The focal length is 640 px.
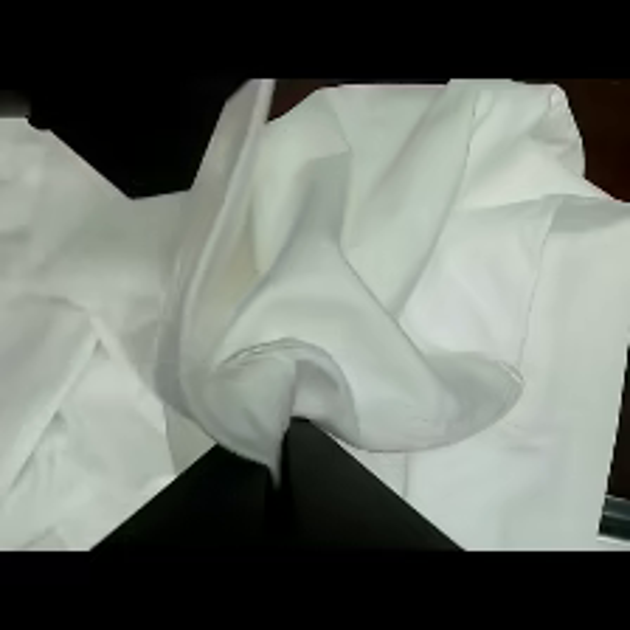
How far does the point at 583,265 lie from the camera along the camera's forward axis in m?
0.323

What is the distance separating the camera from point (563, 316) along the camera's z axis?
1.093 feet

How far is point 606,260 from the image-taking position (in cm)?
32.1

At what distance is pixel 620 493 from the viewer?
346 millimetres

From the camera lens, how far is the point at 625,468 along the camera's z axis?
344 mm
